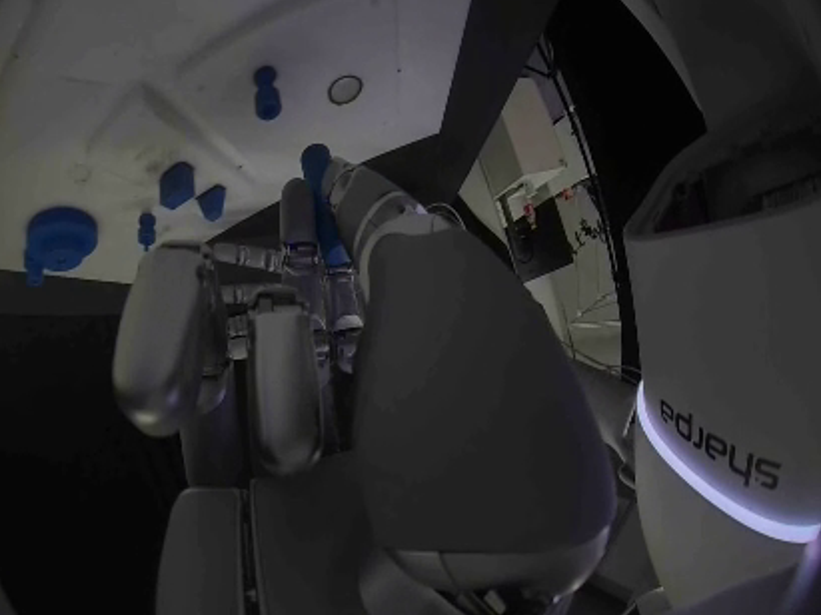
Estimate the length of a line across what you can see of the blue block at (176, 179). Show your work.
Real size: about 2.2 cm
Opposite edges: (176, 164), (176, 206)
Apparent size = 206 - 164 = 42 px
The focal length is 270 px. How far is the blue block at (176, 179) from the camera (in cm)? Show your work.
Distance = focal length * real size / apparent size = 270 * 2.2 / 42 = 14.1 cm
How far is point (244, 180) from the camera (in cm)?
19.2
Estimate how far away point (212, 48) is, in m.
0.090
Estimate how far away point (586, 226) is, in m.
2.544
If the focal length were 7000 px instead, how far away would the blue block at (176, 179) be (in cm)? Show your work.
Distance = focal length * real size / apparent size = 7000 * 2.2 / 42 = 366.7 cm
